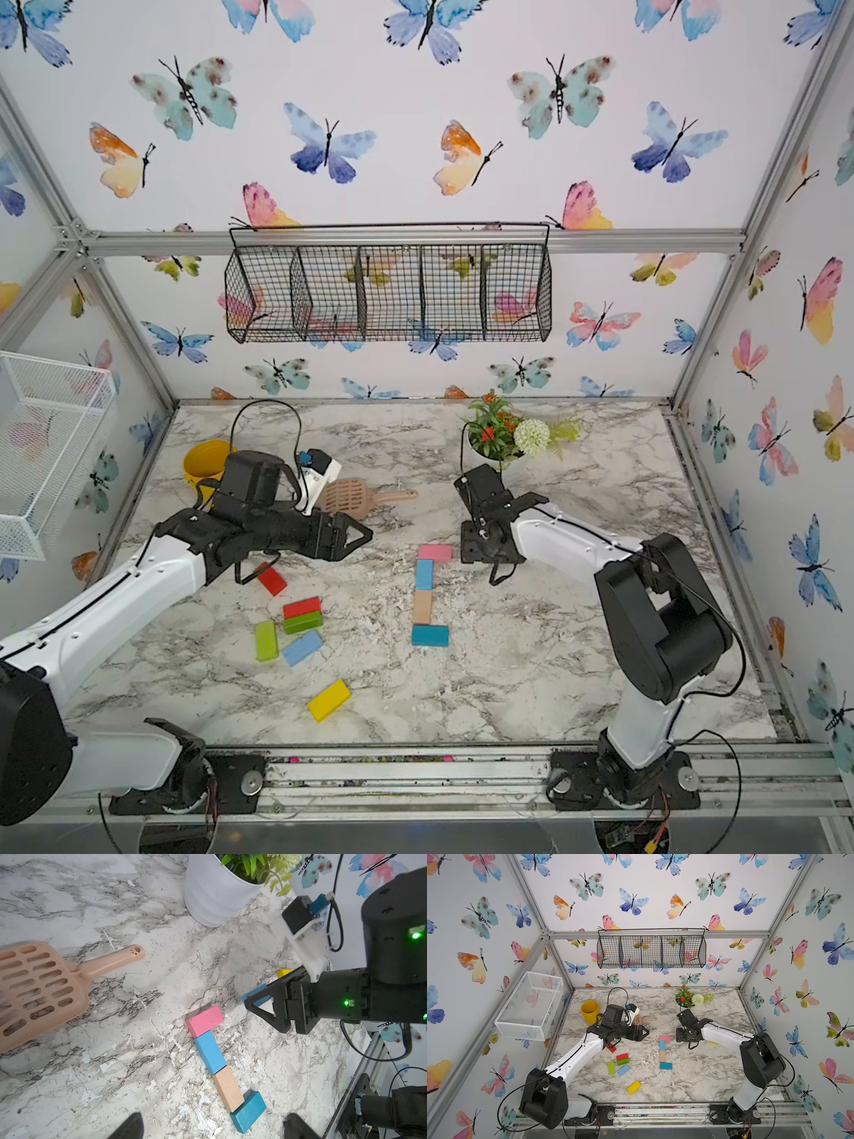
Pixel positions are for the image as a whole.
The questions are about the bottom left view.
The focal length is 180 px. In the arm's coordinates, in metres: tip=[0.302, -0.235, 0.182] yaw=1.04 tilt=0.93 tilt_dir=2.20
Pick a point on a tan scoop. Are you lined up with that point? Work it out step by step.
Tan scoop: at (22, 992)
Going straight down, the gripper lands at: (150, 1102)
Error right in the image ≈ -0.145 m
Error up in the image ≈ 0.101 m
Image right, in the arm's axes = (cos(yaw), sin(yaw)) = (cos(1.04), sin(1.04)) = (0.506, 0.862)
Image up, in the arm's axes = (-sin(yaw), cos(yaw)) = (-0.862, 0.506)
Move = error right * image right + error up * image up = -0.145 * (0.506, 0.862) + 0.101 * (-0.862, 0.506) = (-0.160, -0.074) m
New position = tip + move = (0.302, -0.235) + (-0.160, -0.074) = (0.142, -0.309) m
Distance to move = sqrt((-0.160)^2 + (-0.074)^2) = 0.176 m
Lined up (within 0.02 m)? 0.176 >= 0.02, so no
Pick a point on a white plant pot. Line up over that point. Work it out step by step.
White plant pot: at (217, 895)
Going straight down, the gripper lands at: (150, 1102)
Error right in the image ≈ 0.052 m
Error up in the image ≈ 0.282 m
Image right, in the arm's axes = (cos(yaw), sin(yaw)) = (cos(1.04), sin(1.04)) = (0.506, 0.862)
Image up, in the arm's axes = (-sin(yaw), cos(yaw)) = (-0.862, 0.506)
Move = error right * image right + error up * image up = 0.052 * (0.506, 0.862) + 0.282 * (-0.862, 0.506) = (-0.217, 0.188) m
New position = tip + move = (0.302, -0.235) + (-0.217, 0.188) = (0.085, -0.047) m
Distance to move = sqrt((-0.217)^2 + 0.188^2) = 0.287 m
Lined up before the move (within 0.02 m)? 0.287 >= 0.02, so no
